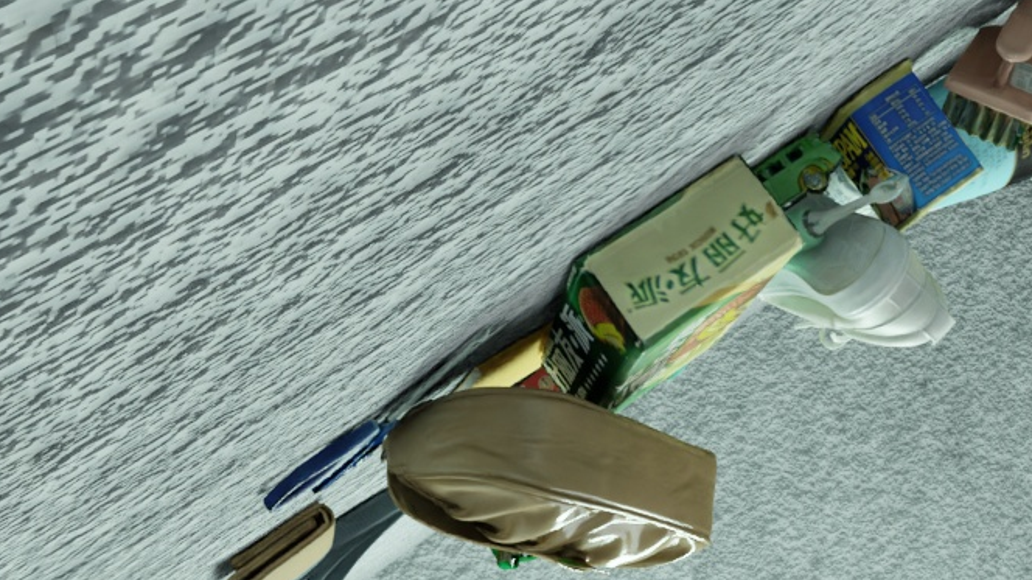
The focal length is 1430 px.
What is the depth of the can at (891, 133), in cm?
90.5
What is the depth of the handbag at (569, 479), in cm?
86.4
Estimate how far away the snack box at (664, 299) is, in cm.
85.8
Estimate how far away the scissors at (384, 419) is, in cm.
79.8
